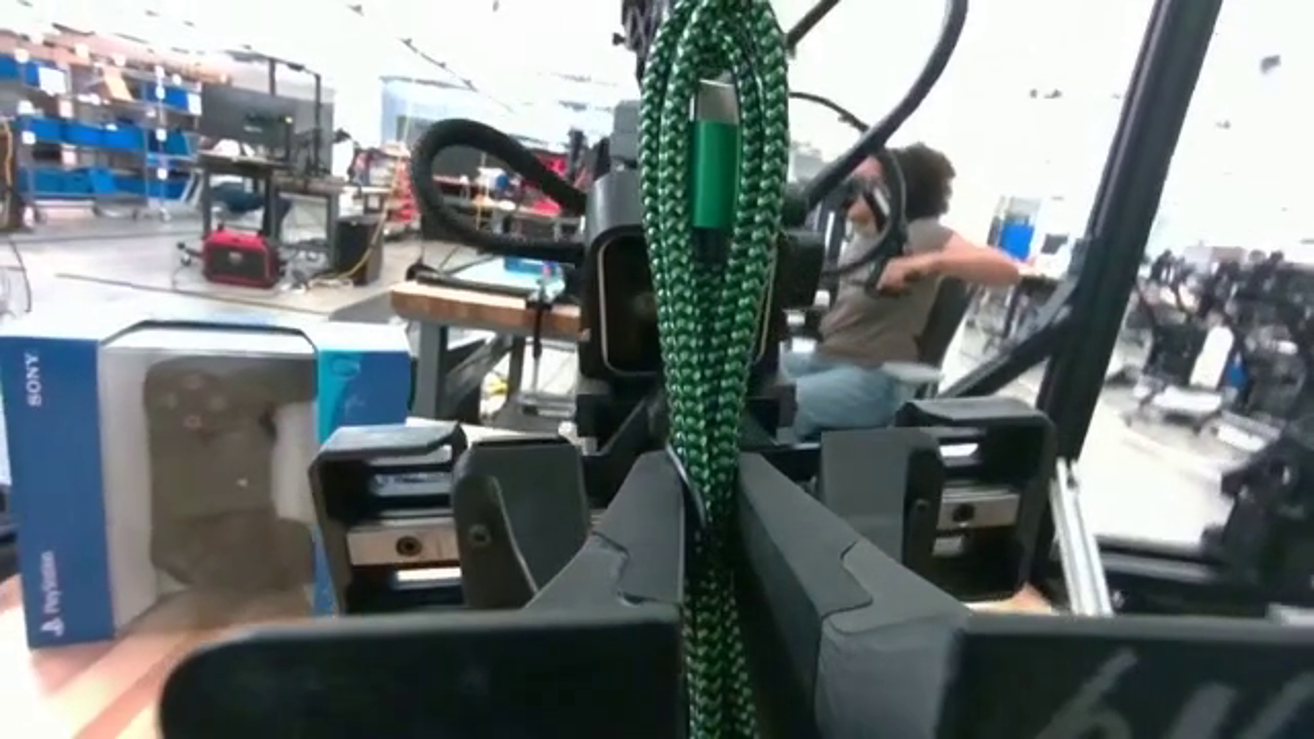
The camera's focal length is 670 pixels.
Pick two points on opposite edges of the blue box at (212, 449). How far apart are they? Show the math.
Physical size ≈ 16.4 cm
Edge pixels: (199, 315), (227, 601)
Size in pixels = √((227 - 199)² + (601 - 315)²) = 287 px
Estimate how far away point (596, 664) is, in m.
0.035
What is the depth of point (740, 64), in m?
0.092
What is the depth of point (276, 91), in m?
4.324
